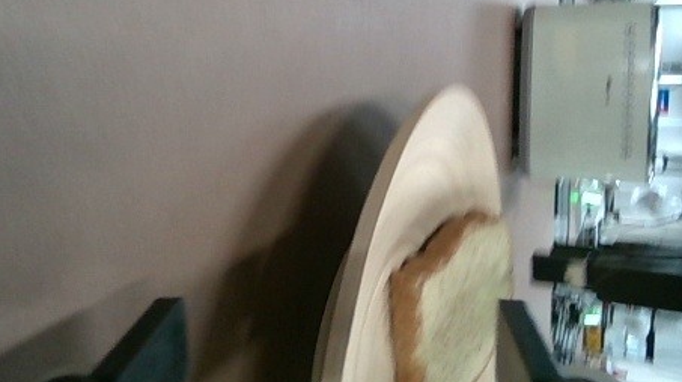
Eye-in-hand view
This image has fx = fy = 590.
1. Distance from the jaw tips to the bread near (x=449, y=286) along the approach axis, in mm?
roughly 155 mm
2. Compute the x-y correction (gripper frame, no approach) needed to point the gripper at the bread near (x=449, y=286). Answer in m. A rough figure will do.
right 0.05 m and down 0.04 m
